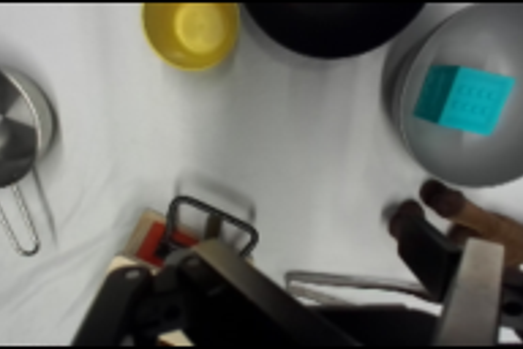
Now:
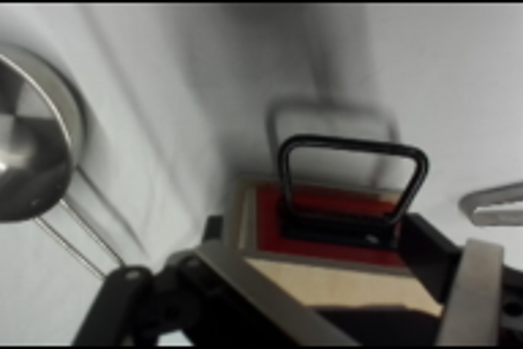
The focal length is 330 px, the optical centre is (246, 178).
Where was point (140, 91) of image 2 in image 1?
[98, 133]
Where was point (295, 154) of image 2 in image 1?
[183, 207]
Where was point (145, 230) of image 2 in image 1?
[63, 226]
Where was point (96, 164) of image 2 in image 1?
[47, 168]
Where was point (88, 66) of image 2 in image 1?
[70, 107]
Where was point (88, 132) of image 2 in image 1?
[52, 145]
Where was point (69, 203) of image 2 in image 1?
[18, 188]
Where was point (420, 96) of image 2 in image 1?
[271, 198]
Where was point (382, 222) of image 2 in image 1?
hidden
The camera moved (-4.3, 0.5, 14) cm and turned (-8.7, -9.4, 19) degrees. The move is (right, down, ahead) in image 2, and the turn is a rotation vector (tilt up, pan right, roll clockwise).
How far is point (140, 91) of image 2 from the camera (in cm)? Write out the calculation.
Same point in image 1: (98, 133)
Lens distortion: small
Corrected for the turn = (98, 133) rotated by (8.7, 9.4, -19) degrees = (142, 126)
Disparity in y = 126 - 91 = 35 px
Pixels from centre = 126 - 178 = -52 px
Depth = (focal length × move down - pixels from centre × move ahead) / disparity = (330 × 0.5 - (-52) × 14) / 35 = (165 - (-728)) / 35 = 893 / 35 = 25.5 cm
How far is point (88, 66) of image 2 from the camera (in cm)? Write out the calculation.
Same point in image 1: (70, 107)
Lens distortion: small
Corrected for the turn = (70, 107) rotated by (8.7, 9.4, -19) degrees = (109, 112)
Disparity in y = 112 - 66 = 46 px
Pixels from centre = 112 - 178 = -66 px
Depth = (focal length × move down - pixels from centre × move ahead) / disparity = (330 × 0.5 - (-66) × 14) / 46 = (165 - (-924)) / 46 = 1089 / 46 = 23.7 cm
